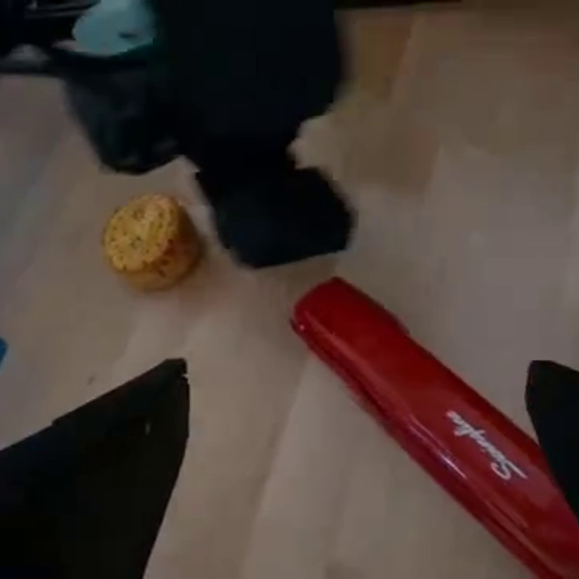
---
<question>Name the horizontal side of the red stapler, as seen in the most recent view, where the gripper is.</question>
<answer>Left</answer>
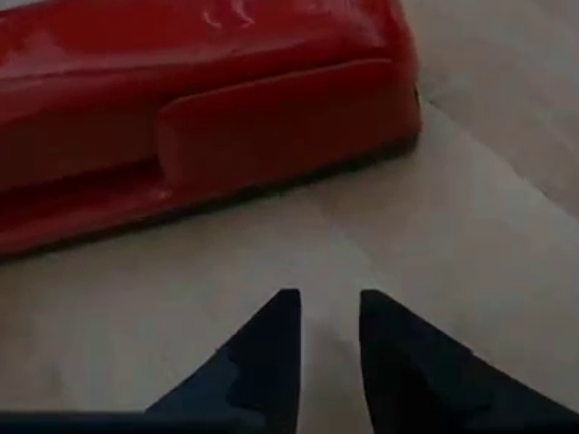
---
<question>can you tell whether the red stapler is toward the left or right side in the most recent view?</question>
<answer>Left</answer>
